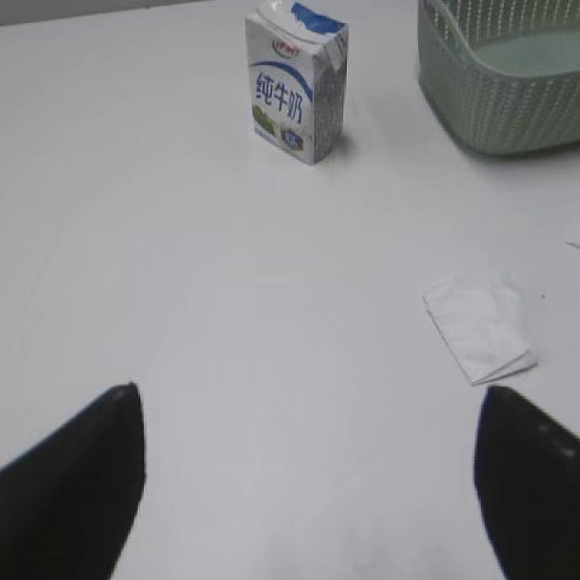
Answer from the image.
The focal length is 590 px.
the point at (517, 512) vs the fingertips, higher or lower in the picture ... lower
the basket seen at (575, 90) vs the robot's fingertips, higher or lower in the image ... higher
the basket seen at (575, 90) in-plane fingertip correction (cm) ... 18 right, 4 up
